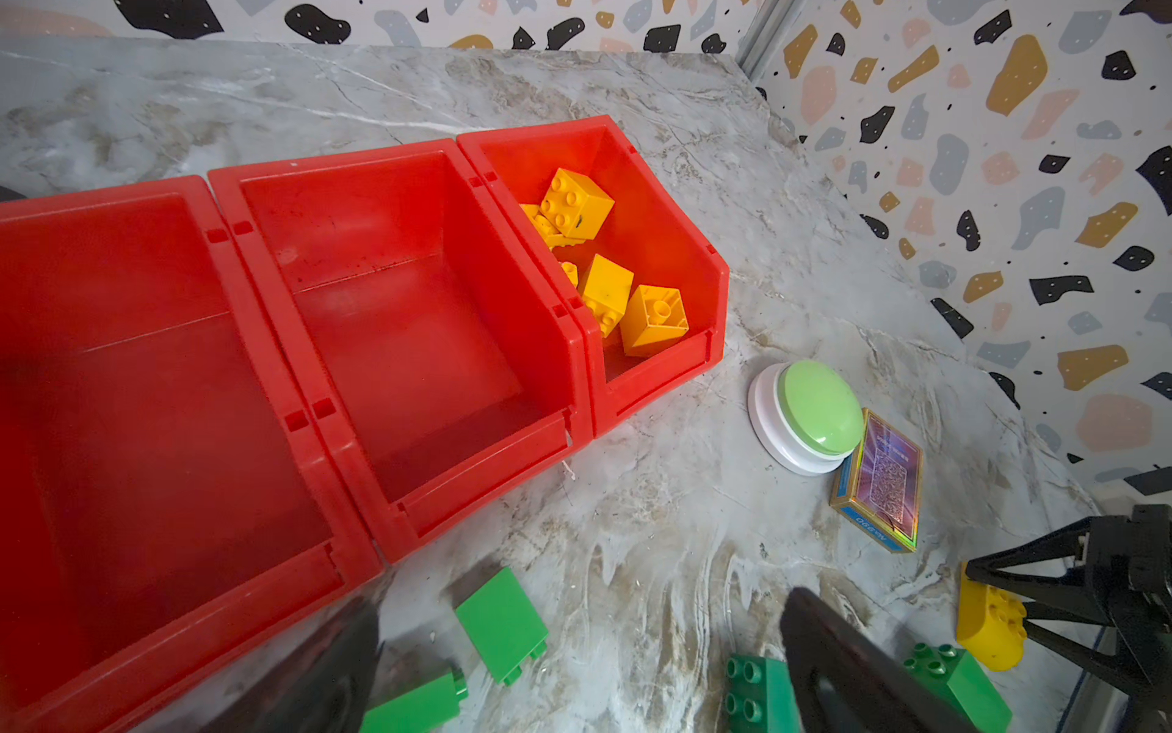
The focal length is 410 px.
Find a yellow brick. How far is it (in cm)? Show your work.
Pixel: (653, 324)
Edges: (620, 325), (684, 313)
Size in the image = sqrt((684 - 620)^2 + (325 - 313)^2) = 65 px
Real size ≈ 4.5 cm
Distance from the camera = focal length * real size / size in the image = 410 * 4.5 / 65 = 28.4 cm
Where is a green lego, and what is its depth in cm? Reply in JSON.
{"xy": [498, 617], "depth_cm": 20.3}
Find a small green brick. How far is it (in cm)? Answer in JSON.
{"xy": [759, 700], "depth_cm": 21.3}
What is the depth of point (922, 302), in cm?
46.9
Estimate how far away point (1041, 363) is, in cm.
47.1
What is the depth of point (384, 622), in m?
0.201
